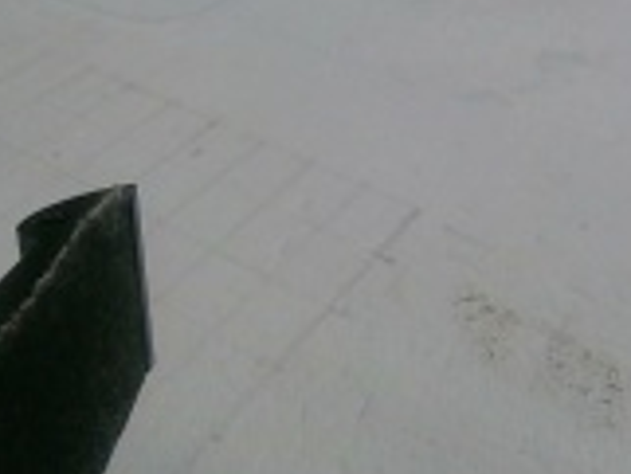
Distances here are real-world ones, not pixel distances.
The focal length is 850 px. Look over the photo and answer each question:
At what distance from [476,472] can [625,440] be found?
1.45 inches

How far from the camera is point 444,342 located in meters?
0.217

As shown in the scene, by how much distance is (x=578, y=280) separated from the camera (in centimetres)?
23.3

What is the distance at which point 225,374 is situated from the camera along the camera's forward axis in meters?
0.209

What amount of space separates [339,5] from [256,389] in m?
0.196

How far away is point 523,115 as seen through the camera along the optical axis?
0.292 meters

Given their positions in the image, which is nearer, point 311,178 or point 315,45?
point 311,178

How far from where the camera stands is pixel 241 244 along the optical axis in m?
0.243

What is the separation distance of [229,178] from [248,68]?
0.064 meters

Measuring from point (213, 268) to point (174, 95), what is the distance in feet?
0.287

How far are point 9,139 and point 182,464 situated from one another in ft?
0.457

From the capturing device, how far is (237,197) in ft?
0.847

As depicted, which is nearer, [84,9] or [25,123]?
[25,123]

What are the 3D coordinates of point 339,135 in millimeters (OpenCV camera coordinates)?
(8, -34, 282)

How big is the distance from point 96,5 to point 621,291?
23.5 cm

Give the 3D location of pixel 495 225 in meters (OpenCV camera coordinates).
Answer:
(0.054, -0.004, 0.249)

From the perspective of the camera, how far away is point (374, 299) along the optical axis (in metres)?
0.227

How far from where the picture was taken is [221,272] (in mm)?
235

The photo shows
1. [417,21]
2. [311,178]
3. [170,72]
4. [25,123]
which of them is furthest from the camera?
[417,21]

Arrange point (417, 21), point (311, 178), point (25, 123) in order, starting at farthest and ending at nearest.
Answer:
point (417, 21) → point (25, 123) → point (311, 178)

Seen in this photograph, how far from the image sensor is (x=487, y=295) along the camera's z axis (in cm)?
22.8

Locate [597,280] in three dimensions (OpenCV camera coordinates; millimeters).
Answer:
(79, 12, 233)

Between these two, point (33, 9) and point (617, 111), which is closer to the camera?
point (617, 111)
